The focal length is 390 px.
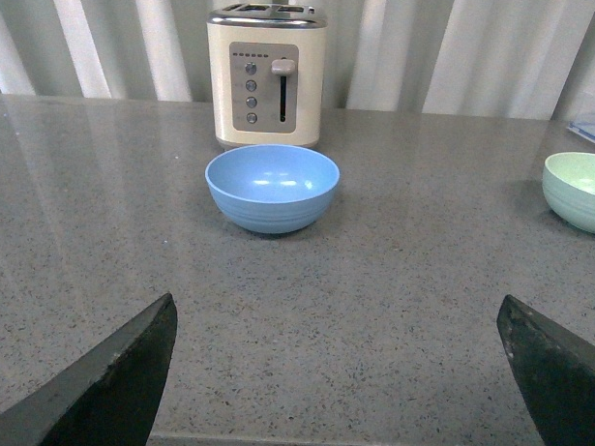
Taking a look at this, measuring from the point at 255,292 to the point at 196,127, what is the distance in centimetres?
44.7

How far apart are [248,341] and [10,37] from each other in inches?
32.59

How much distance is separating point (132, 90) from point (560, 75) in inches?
34.15

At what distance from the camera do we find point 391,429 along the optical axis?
224 mm

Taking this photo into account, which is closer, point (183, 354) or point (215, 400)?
point (215, 400)

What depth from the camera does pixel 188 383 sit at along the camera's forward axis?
0.245m

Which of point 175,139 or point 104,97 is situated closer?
point 175,139

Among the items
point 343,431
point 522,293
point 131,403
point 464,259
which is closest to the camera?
point 131,403

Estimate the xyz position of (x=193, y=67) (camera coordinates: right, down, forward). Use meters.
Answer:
(-0.207, -0.311, 0.771)

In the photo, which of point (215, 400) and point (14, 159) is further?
point (14, 159)

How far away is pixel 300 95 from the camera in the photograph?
49.7cm

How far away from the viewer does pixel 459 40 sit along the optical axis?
71.6 centimetres

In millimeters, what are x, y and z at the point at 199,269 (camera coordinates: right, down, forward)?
(-87, 42, 345)

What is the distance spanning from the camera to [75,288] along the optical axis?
1.041 ft

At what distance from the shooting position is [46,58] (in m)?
0.789

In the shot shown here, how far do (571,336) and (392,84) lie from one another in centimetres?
76.1

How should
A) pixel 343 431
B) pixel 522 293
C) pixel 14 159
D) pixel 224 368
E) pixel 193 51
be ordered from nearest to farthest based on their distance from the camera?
pixel 343 431 < pixel 224 368 < pixel 522 293 < pixel 14 159 < pixel 193 51

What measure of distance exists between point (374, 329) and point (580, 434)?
217mm

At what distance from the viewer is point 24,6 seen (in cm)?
73.1

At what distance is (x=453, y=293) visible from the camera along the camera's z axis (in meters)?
0.327

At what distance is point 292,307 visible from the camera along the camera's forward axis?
0.307 metres

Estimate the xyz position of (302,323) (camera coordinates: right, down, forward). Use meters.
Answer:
(0.004, 0.076, 0.292)

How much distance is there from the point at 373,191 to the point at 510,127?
1.453 feet
